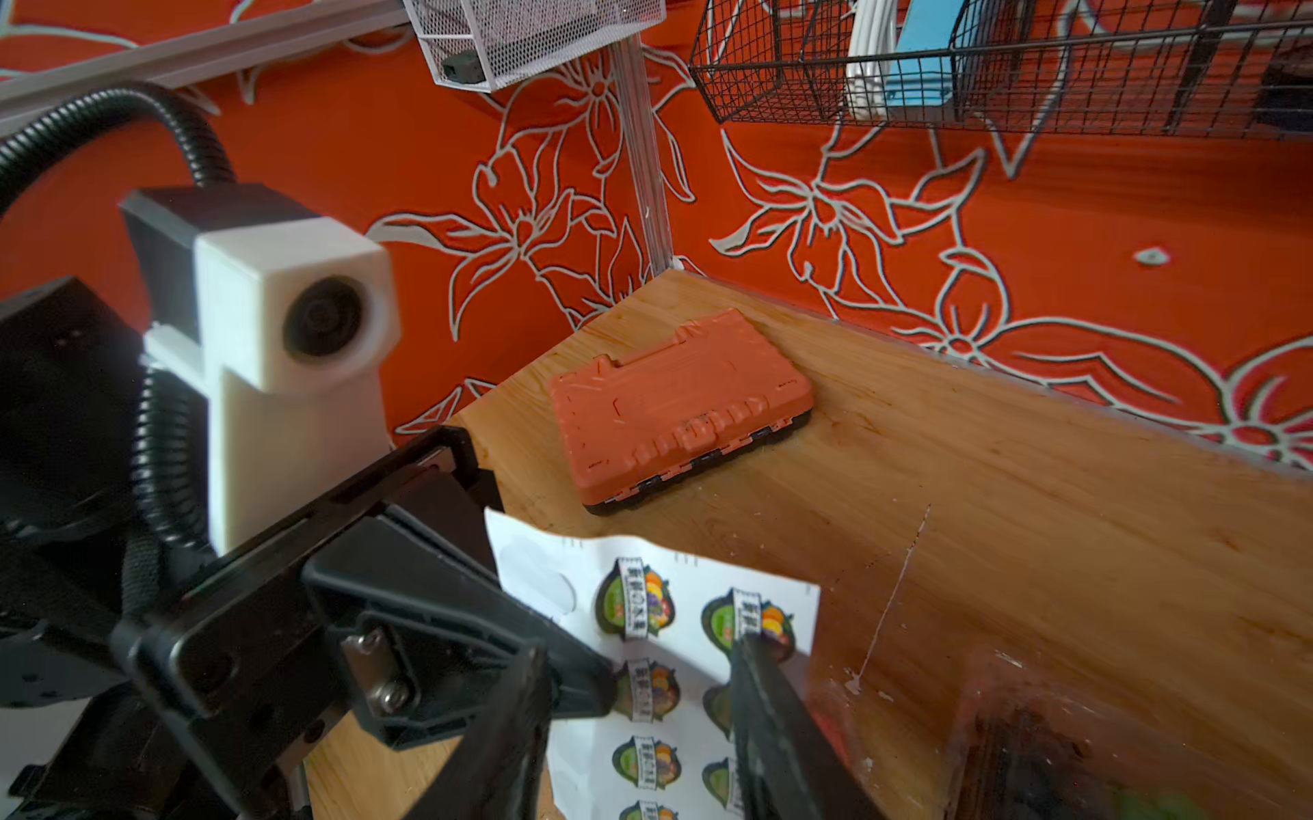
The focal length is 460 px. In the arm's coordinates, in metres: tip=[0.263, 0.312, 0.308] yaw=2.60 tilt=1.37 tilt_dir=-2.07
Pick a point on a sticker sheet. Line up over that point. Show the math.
Sticker sheet: at (584, 754)
Going straight down, the gripper lands at: (661, 697)
Error right in the picture: about -0.025 m
Error up in the picture: about -0.003 m
Picture right, in the arm's axes = (cos(yaw), sin(yaw)) = (cos(2.60), sin(2.60)) = (-0.857, 0.516)
Picture up, in the arm's axes = (-sin(yaw), cos(yaw)) = (-0.516, -0.857)
Move = error right * picture right + error up * picture up = -0.025 * (-0.857, 0.516) + (-0.003) * (-0.516, -0.857) = (0.023, -0.010) m
Goal = tip + move = (0.263, 0.312) + (0.023, -0.010) = (0.286, 0.302) m
Length of the move = sqrt(0.023^2 + (-0.010)^2) = 0.025 m
Lined up before moving (within 0.02 m)? 0.025 >= 0.02, so no
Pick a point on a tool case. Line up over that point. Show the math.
Tool case: at (676, 411)
Going straight down, the gripper lands at: (661, 697)
Error right in the picture: about -0.015 m (measured in the arm's xy plane; from this camera angle, the point appears right of the landing spot)
Error up in the picture: about 0.337 m
Picture right, in the arm's axes = (cos(yaw), sin(yaw)) = (cos(2.60), sin(2.60)) = (-0.857, 0.516)
Picture up, in the arm's axes = (-sin(yaw), cos(yaw)) = (-0.516, -0.857)
Move = error right * picture right + error up * picture up = -0.015 * (-0.857, 0.516) + 0.337 * (-0.516, -0.857) = (-0.161, -0.297) m
Goal = tip + move = (0.263, 0.312) + (-0.161, -0.297) = (0.102, 0.015) m
Length of the move = sqrt((-0.161)^2 + (-0.297)^2) = 0.338 m
Lined up before moving (within 0.02 m)? 0.338 >= 0.02, so no
